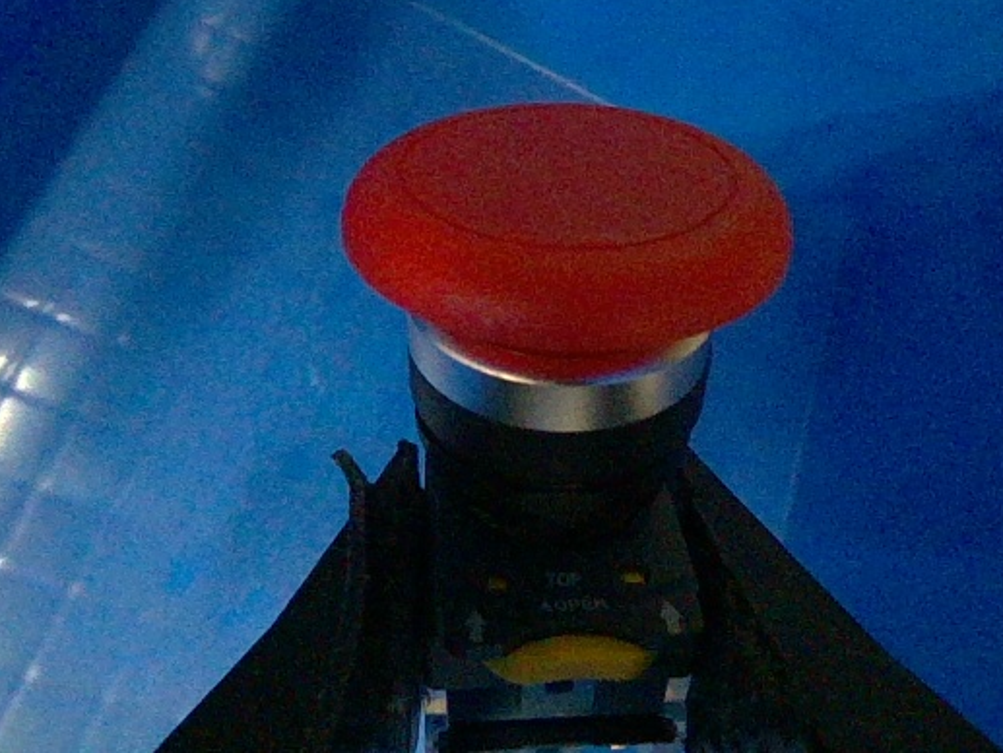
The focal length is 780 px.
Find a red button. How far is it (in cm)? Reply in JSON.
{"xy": [567, 239], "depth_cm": 6.4}
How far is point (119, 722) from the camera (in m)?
0.20
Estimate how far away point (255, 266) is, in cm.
25.1
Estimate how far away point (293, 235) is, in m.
0.26
